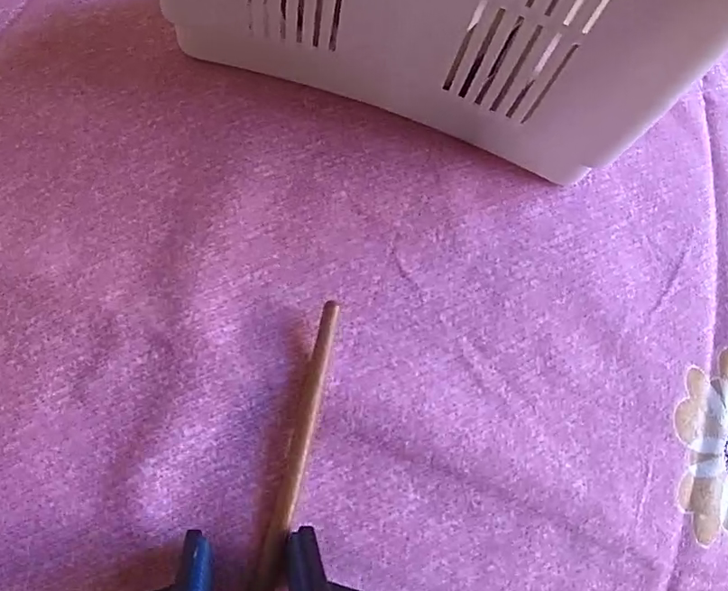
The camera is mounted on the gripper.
Query: distance pixel column 199, row 218 and pixel column 124, row 281
I need it in cm.
Result: 2.5
Query: How far does the camera sit from pixel column 470, row 469, in cm?
Result: 13.1
Query: Please report the distance between the lens and pixel column 338, row 49. I need it in cm.
Result: 14.0
Query: Tell me the distance between the camera and pixel column 199, row 218. I need it in cm.
Result: 13.9
Query: When you look at this photo, can you tell me which of the two, pixel column 378, row 112 or pixel column 86, row 216, is positioned farther away from the camera that took it?
Result: pixel column 378, row 112
Query: What depth does the camera see pixel column 502, row 36 at, in cm?
Result: 11.8
Query: Is pixel column 124, row 281 more than 6 centimeters from where the picture was taken? Answer yes or no.
Result: Yes.
